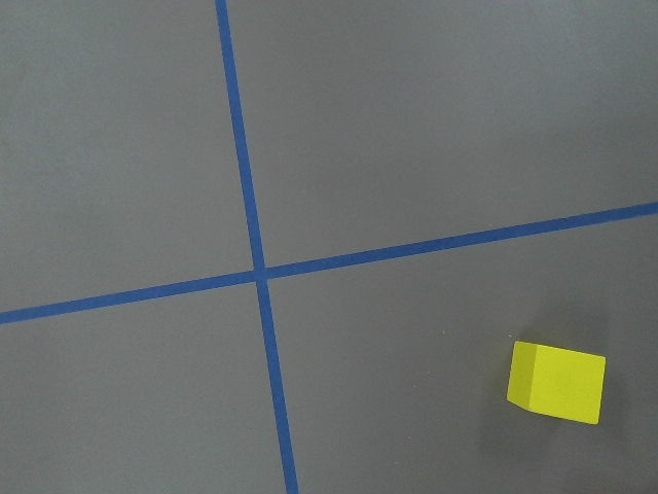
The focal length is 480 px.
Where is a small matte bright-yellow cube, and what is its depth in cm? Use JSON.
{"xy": [553, 381], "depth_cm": 35.1}
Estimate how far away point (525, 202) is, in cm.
41.5
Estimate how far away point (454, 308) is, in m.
0.407
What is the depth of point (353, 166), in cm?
42.4
